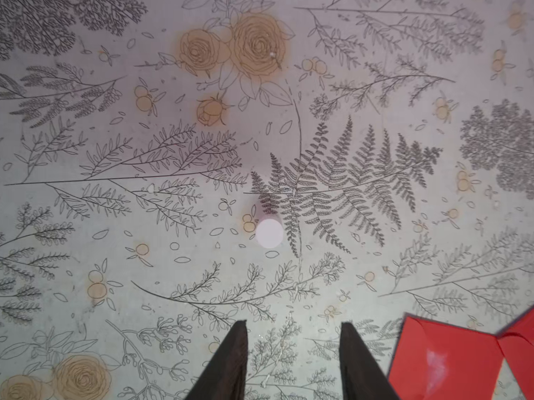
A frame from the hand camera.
the small white disc near <270, 233> offset left or right	0.021 m to the left
gripper advance to level with the small white disc near <270, 233>	0.071 m
